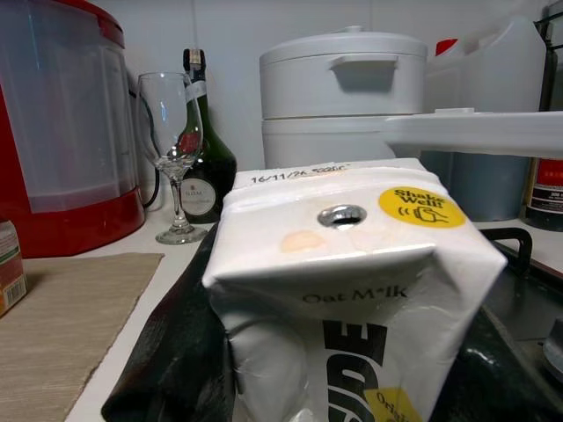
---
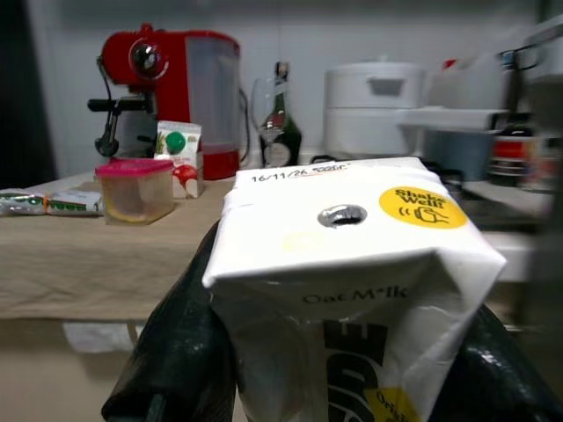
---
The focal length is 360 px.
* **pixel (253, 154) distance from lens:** 88.0 cm
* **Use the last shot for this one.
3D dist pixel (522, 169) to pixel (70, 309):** 72.6 cm
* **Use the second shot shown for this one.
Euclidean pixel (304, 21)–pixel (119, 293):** 73.4 cm
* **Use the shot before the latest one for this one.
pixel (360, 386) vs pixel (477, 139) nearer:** pixel (360, 386)
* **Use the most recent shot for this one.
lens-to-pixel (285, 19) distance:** 82.8 cm
